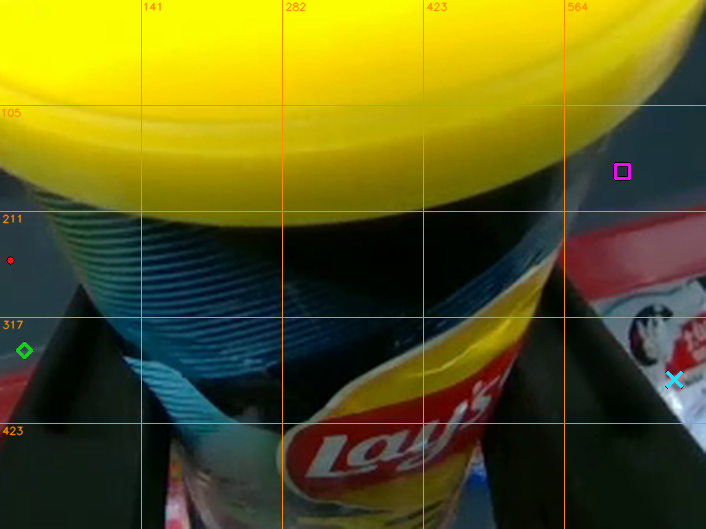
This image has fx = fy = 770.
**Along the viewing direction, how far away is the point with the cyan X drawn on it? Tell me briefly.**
I'd say 78.9 cm.

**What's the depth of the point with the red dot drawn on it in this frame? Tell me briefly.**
41.9 cm, roughly.

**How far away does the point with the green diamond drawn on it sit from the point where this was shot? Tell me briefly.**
The point with the green diamond drawn on it sits about 37.4 cm away.

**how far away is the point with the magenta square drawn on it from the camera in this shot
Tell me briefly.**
About 44.4 cm.

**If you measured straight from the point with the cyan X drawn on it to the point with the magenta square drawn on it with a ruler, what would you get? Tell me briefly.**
They're about 41.4 cm apart.

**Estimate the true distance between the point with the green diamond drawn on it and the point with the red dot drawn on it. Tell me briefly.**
My estimate is 7.0 cm.

